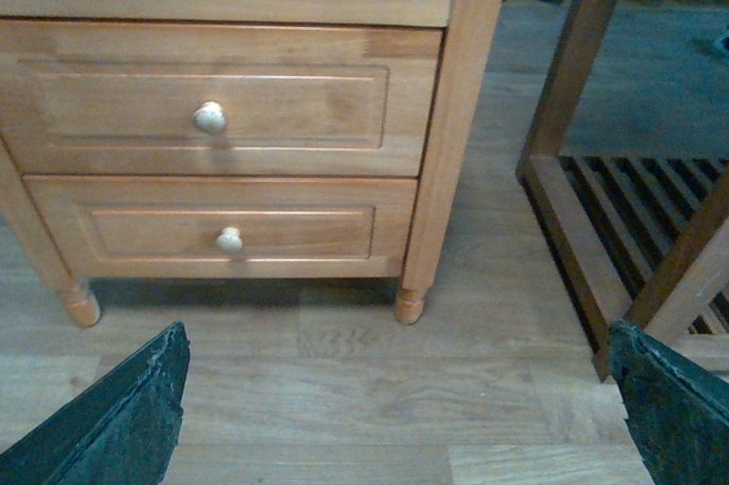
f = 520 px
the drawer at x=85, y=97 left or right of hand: left
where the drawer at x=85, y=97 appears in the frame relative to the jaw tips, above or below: above
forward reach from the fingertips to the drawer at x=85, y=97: 0.331 m
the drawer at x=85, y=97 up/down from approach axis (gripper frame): down: 0.052 m
